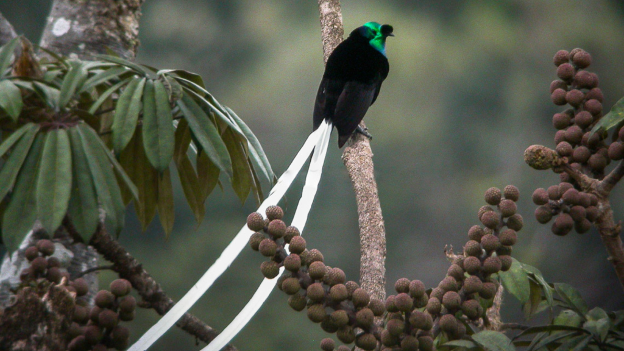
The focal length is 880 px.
- the green leaf with pale midrib at column 54, row 180 breadth: 1.7 inches
- the tree branch at column 148, row 286 physical width: 1.2 inches
- the green leaf with pale midrib at column 54, row 180 max extent: 5.3 inches
- length estimate for the dark leaf at column 82, row 192: 5.9 inches
